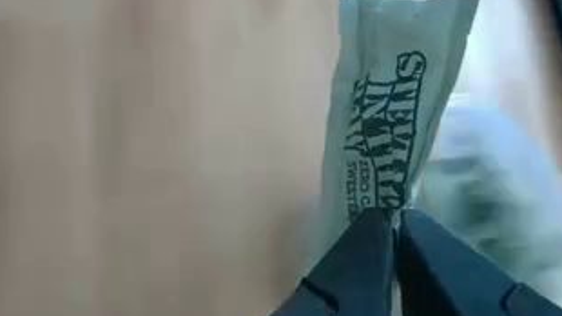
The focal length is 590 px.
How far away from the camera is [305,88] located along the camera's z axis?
0.952 feet

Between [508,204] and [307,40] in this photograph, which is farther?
[307,40]

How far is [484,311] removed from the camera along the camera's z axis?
6.6 cm

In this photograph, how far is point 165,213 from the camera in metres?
0.231

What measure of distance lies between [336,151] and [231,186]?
0.141m

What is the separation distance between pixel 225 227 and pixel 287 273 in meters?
0.033

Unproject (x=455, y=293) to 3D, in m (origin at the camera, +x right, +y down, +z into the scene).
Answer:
(0.022, 0.017, 0.072)

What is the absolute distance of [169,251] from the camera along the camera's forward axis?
0.747 feet

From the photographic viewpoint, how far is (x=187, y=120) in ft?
0.816

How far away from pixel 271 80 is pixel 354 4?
0.547 ft

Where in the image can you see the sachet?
(381, 202)

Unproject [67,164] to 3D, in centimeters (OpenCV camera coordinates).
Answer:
(-7.4, 0.2, 21.8)

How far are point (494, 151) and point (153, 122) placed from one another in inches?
5.32

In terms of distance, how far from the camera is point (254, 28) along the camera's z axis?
284 millimetres

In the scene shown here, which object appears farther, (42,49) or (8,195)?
(42,49)

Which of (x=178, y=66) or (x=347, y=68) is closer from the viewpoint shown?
(x=347, y=68)

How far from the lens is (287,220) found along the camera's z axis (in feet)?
0.852

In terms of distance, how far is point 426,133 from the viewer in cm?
10.6
